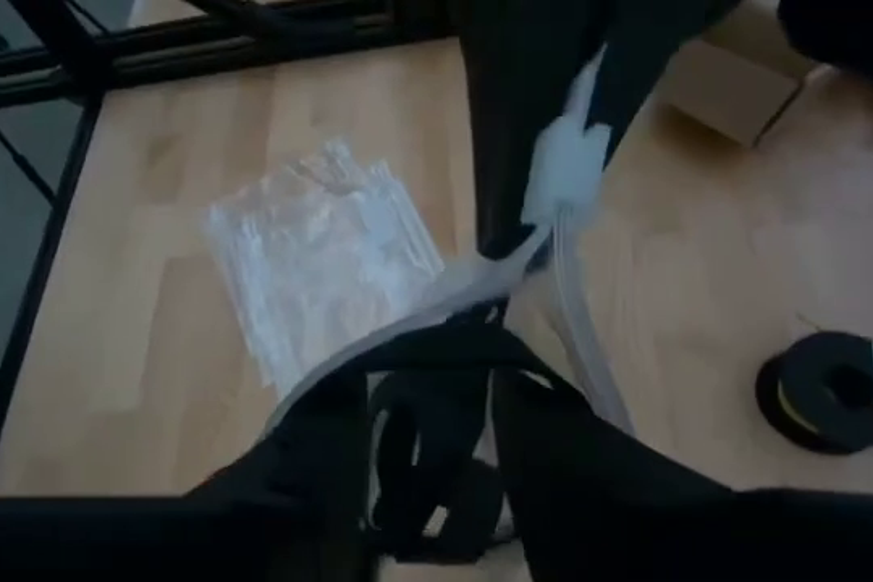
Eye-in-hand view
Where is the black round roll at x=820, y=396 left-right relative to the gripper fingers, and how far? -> Just about 24.6 cm right.
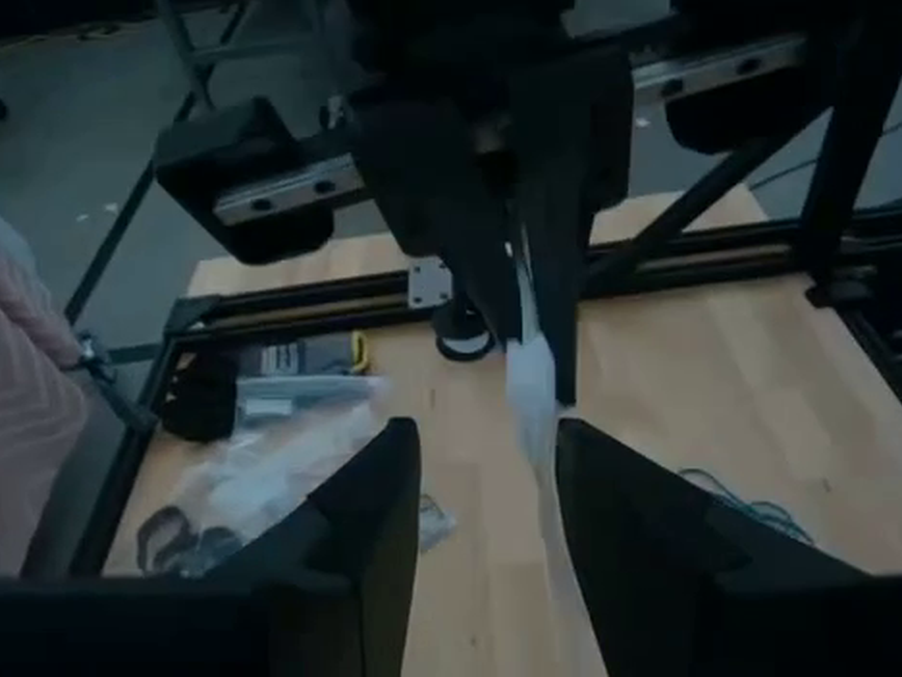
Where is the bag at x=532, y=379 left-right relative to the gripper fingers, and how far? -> Just about 1.0 cm right.
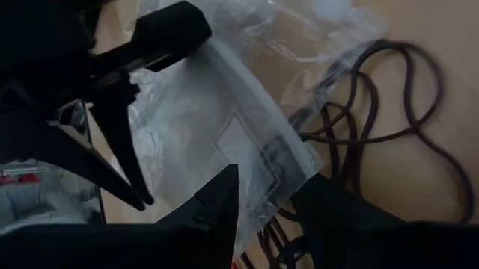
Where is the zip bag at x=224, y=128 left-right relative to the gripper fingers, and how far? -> Just about 2.2 cm left.
